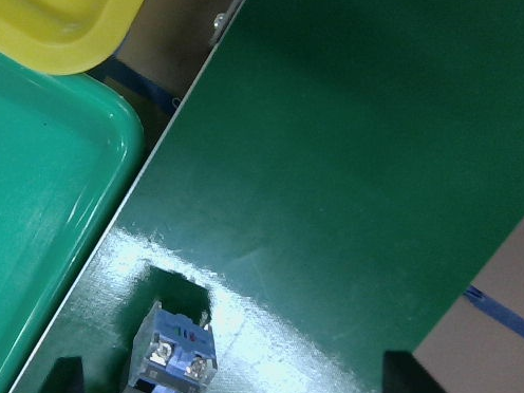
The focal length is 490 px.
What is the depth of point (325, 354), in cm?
22.7
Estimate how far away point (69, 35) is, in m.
0.240
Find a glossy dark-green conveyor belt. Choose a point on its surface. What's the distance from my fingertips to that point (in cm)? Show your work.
Where the fingertips would meet: at (229, 365), depth ≈ 16.0 cm
Glossy dark-green conveyor belt: at (335, 178), depth ≈ 20.6 cm
Ahead = object depth - fingertip depth = 20.6 - 16.0 = 4.6 cm
Right of the fingertips ≈ 4.8 cm
Down from the fingertips ≈ -6.2 cm
Straight-line distance = sqrt(ahead^2 + right^2 + down^2) = sqrt(4.6^2 + 4.8^2 + (-6.2)^2) = 9.1 cm
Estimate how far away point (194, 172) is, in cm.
20.6
